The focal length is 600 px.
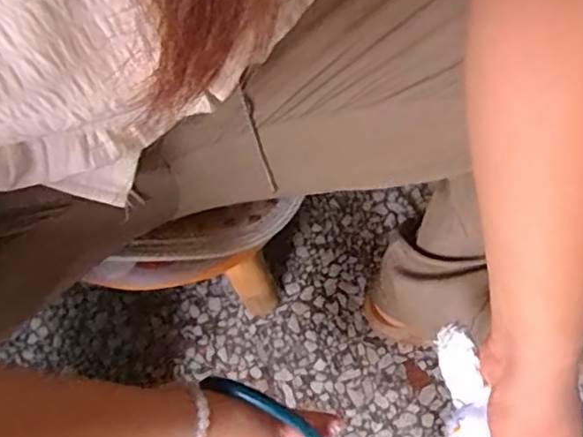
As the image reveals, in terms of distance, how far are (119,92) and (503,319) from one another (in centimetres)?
22.0

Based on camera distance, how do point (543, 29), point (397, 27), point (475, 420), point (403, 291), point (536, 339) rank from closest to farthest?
point (543, 29)
point (536, 339)
point (397, 27)
point (475, 420)
point (403, 291)

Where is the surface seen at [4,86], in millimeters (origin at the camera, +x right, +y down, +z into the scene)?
(-76, -35, 178)

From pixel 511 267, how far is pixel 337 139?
0.128 metres

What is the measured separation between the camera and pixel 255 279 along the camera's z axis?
573 millimetres

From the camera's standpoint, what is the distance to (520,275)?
28.2 centimetres

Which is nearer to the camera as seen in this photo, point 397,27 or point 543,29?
point 543,29

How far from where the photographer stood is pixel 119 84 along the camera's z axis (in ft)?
0.630

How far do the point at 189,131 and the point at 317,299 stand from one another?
303 mm

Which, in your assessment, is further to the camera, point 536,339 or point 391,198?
point 391,198

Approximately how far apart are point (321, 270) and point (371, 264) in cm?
5.2

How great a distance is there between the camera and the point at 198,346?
60.9 centimetres

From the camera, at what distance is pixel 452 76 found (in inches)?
12.48

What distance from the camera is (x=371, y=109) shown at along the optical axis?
13.46 inches

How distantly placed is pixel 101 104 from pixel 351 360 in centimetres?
42.9

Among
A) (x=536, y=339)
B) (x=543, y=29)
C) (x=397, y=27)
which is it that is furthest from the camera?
(x=397, y=27)

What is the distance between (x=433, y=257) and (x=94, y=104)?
1.052ft

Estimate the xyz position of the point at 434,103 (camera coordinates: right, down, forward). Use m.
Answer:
(0.079, -0.063, 0.330)

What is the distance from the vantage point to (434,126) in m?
0.338

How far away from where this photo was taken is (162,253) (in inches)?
18.90

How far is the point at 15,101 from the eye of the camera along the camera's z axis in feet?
0.589

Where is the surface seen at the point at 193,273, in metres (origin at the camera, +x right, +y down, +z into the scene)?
(-0.077, 0.045, 0.490)

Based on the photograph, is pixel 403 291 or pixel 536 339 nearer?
pixel 536 339
